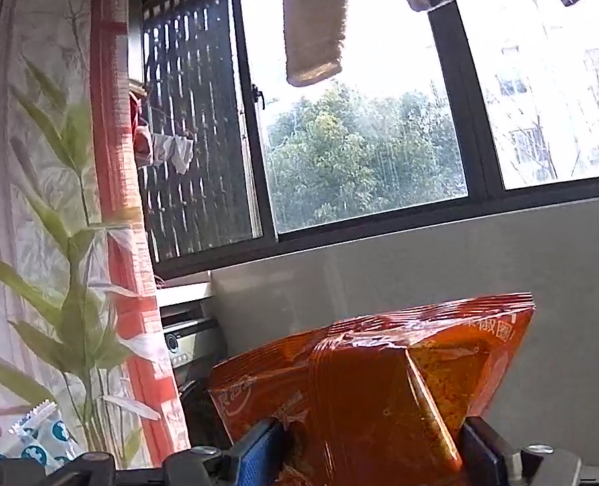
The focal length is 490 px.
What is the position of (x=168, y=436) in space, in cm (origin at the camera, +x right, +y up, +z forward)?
(-24.9, -34.4, 83.8)

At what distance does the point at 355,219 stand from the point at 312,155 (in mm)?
270

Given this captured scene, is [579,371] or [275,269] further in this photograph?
[275,269]

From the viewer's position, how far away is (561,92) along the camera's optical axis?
4.537ft

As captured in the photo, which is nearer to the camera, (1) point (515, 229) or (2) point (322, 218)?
(1) point (515, 229)

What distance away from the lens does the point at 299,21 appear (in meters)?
1.23

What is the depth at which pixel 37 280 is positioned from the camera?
67.7 cm

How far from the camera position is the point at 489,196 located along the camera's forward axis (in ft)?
4.78

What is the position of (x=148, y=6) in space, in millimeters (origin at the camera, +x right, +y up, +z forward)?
(-694, 1063, 1961)

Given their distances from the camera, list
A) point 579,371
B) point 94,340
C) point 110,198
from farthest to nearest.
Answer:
point 579,371
point 110,198
point 94,340

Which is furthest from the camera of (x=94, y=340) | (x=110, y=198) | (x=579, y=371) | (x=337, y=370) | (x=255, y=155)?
(x=255, y=155)

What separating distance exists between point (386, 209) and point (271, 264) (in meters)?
0.40

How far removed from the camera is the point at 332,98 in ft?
5.37

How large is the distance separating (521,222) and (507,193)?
0.18m

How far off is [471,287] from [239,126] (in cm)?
101.4

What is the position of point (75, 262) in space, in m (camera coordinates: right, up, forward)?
(-0.366, -0.023, 0.749)

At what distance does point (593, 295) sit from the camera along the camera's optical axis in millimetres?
1209

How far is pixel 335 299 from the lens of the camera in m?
1.47

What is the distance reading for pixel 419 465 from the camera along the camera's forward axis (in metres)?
0.11

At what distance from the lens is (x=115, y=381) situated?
76.7 centimetres

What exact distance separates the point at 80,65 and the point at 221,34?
1.14 m

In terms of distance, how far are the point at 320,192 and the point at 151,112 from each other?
0.85 metres
